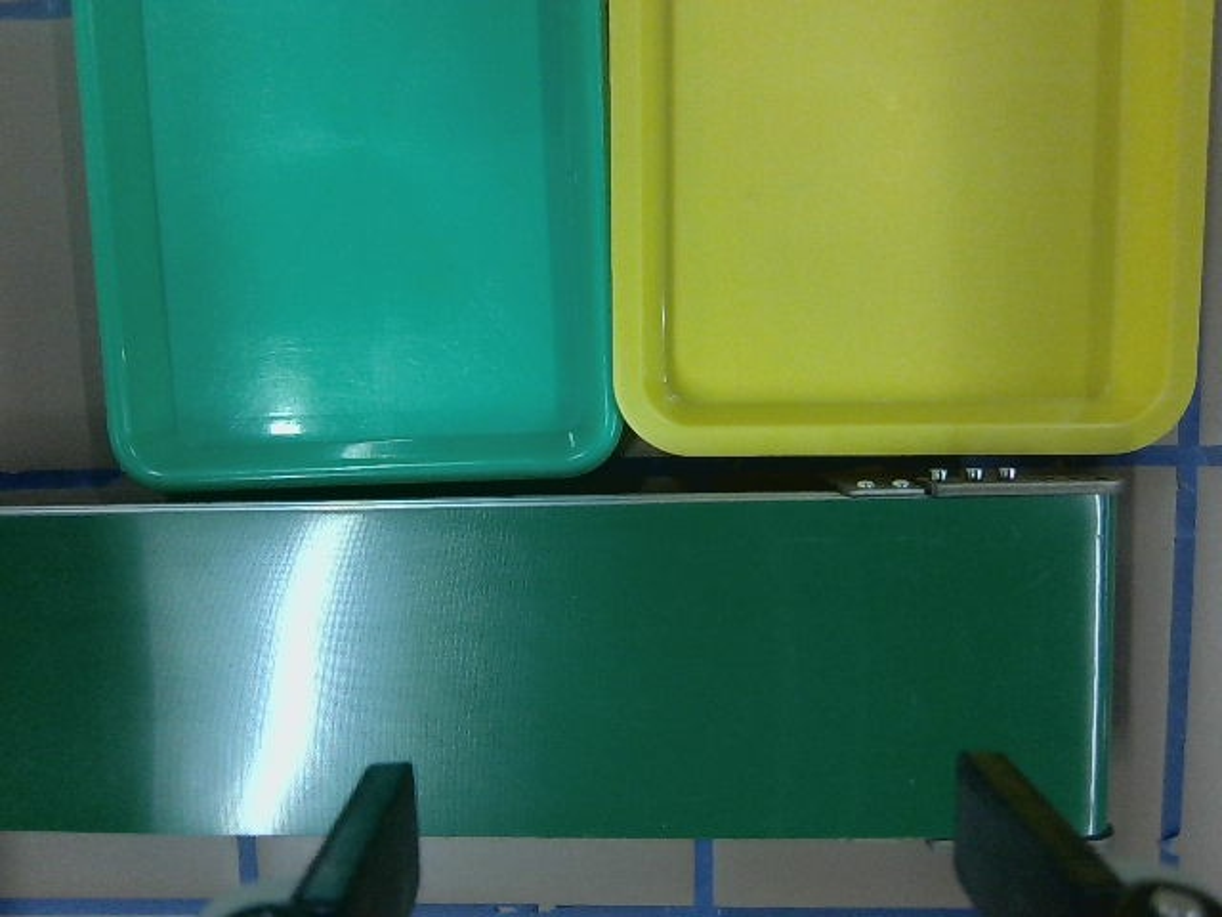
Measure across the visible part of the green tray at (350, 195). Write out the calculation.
Physical span ~ 24.9 cm
Edge pixels: (93, 245), (607, 228)
Span in the image = sqrt((607 - 93)**2 + (245 - 228)**2) = 514 px
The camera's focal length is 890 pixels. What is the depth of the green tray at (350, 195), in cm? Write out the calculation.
Distance = focal length * physical span / span in the image = 890 * 24.9 / 514 = 43.1 cm
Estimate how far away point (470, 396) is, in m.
0.448
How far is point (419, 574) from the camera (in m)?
0.391
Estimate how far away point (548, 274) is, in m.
0.439
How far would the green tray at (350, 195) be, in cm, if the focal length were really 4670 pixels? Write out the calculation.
Distance = focal length * physical span / span in the image = 4670 * 24.9 / 514 = 226.2 cm
